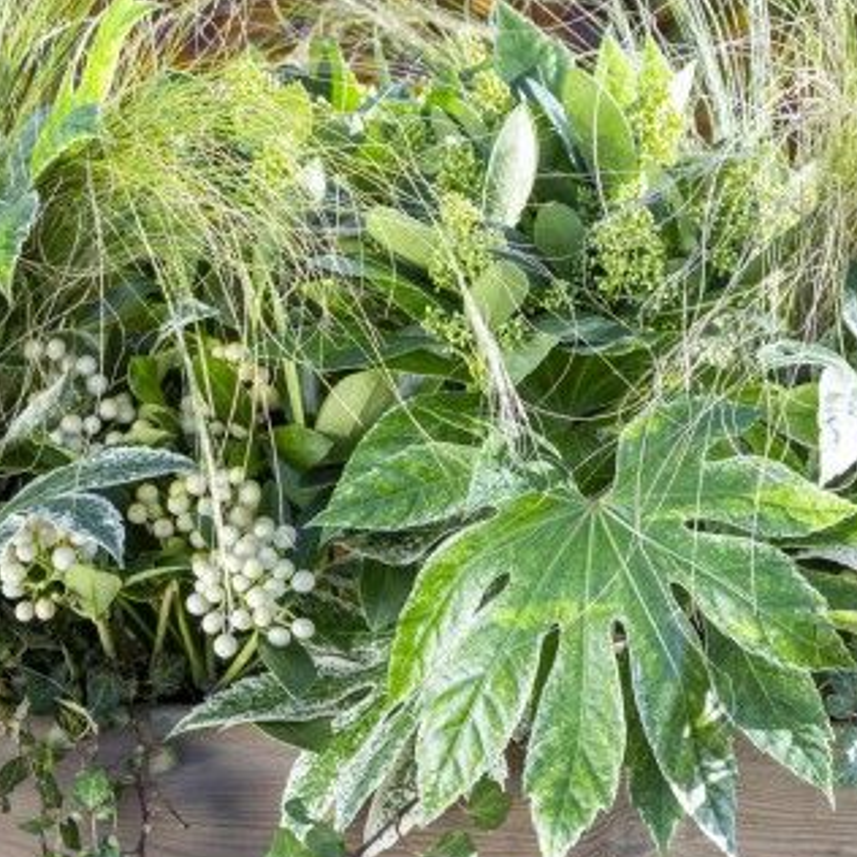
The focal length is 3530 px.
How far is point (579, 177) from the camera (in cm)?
162.1
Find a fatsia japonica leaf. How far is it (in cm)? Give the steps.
Position in the image: (622, 633)
Endpoints: (416, 747), (844, 513)
Span in the image = √((844 - 416)² + (747 - 513)²) = 488 px
Actual span ≈ 20.8 cm
Distance from the camera = focal length × actual span / span in the image = 3530 × 20.8 / 488 = 150.5 cm
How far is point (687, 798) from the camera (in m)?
1.52
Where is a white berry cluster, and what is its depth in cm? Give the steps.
Position in the image: (231, 557)
Endpoints: (172, 478), (291, 641)
Span in the image = √((291 - 172)² + (641 - 478)²) = 202 px
Actual span ≈ 8.9 cm
Distance from the camera = focal length × actual span / span in the image = 3530 × 8.9 / 202 = 155.5 cm
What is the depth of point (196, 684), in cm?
163.8
